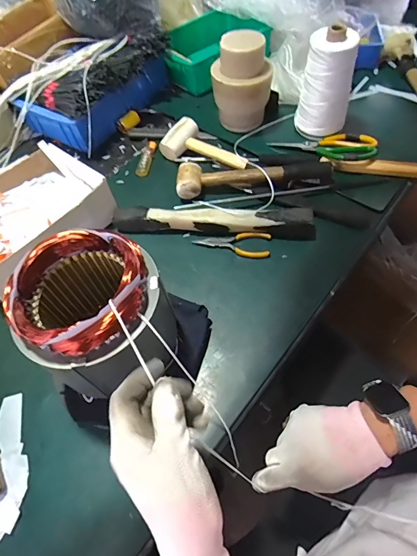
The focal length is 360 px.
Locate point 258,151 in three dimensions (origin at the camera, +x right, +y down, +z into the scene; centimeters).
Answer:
(9.5, -24.1, 68.8)

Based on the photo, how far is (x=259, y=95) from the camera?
672 mm

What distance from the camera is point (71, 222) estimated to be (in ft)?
1.85

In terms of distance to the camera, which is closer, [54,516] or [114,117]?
[54,516]

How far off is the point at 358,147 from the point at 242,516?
0.63 meters

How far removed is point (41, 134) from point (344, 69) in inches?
24.66

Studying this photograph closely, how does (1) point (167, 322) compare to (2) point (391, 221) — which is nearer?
(1) point (167, 322)

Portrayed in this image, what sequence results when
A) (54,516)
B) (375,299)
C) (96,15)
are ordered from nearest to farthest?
(54,516)
(96,15)
(375,299)

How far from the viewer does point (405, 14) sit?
988mm

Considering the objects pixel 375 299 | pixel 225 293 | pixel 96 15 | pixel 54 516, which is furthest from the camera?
pixel 375 299

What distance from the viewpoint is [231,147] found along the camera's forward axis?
28.06 inches

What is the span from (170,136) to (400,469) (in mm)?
640

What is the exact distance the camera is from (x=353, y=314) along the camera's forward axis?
968 mm

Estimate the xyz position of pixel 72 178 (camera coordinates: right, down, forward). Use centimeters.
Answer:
(-24.7, -17.9, 65.6)

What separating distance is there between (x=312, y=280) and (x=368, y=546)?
316 mm

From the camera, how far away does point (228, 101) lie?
26.62 inches

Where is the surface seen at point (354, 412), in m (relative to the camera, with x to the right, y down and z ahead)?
(0.161, 0.149, 0.401)

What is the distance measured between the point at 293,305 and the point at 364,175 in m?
0.28

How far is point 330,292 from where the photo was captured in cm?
52.3

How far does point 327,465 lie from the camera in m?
0.37

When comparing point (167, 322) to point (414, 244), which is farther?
point (414, 244)

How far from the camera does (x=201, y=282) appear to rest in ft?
1.79

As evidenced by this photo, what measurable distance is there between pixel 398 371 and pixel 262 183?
75.3 centimetres
